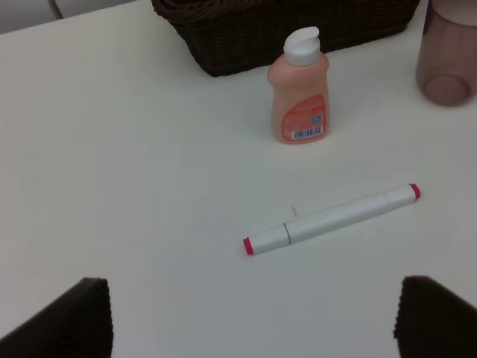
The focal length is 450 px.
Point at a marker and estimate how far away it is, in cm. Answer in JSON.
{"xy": [332, 219], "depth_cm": 38.3}
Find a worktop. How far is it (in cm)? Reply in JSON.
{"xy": [111, 186], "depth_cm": 43.9}
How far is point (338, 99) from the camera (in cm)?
47.4
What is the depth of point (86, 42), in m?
0.57
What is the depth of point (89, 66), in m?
0.54
